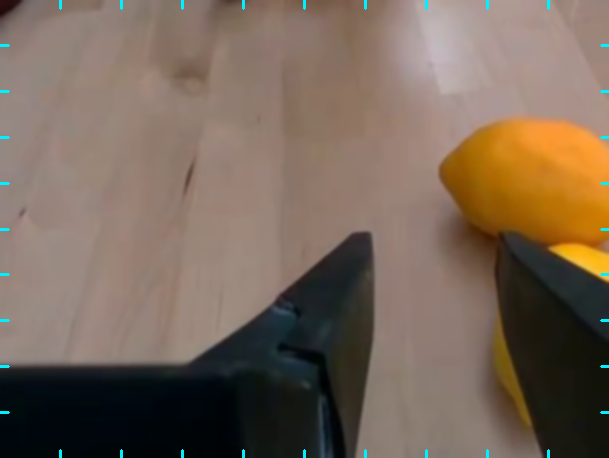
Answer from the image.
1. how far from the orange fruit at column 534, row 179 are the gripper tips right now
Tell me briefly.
The distance from the fingertips to the orange fruit at column 534, row 179 is 4.4 inches.
